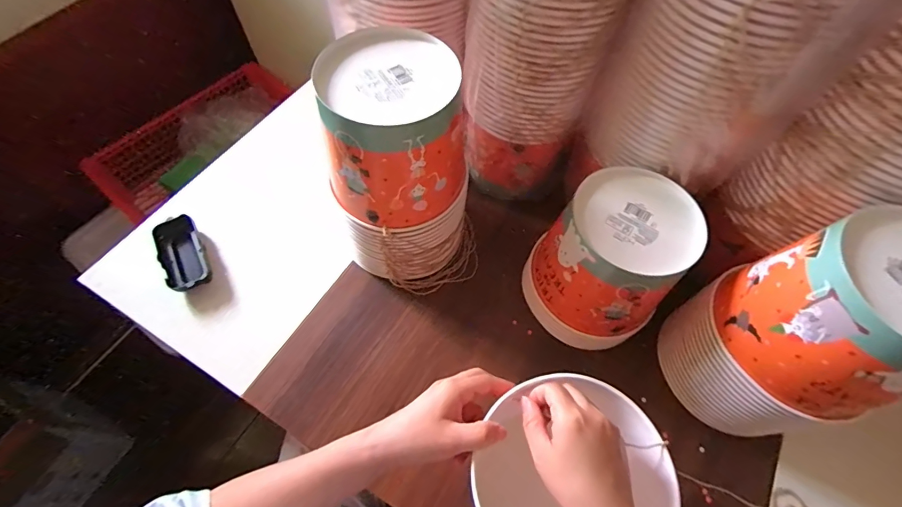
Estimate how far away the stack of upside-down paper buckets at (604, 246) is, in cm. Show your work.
Edges: (672, 181), (548, 333)
Physical size ≈ 22.8 cm
Size in the image = √((672 - 548)² + (333 - 181)²) = 196 px
Focal length ≈ 420 px
Depth = focal length × physical size / size in the image = 420 × 22.8 / 196 = 48.9 cm
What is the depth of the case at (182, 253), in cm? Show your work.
Edges: (168, 220), (193, 288)
Physical size ≈ 9.7 cm
Size in the image = √((193 - 168)² + (288 - 220)²) = 72 px
Depth = focal length × physical size / size in the image = 420 × 9.7 / 72 = 56.6 cm
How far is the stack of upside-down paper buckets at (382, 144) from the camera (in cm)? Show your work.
Edges: (374, 26), (421, 294)
Physical size ≈ 31.2 cm
Size in the image = √((421 - 374)² + (294 - 26)²) = 272 px
Depth = focal length × physical size / size in the image = 420 × 31.2 / 272 = 48.2 cm
